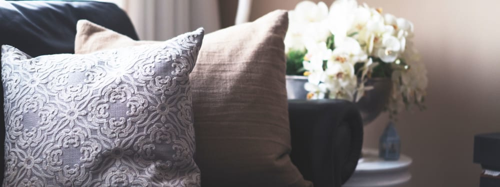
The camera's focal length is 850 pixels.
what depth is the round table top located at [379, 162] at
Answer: 319.6 centimeters
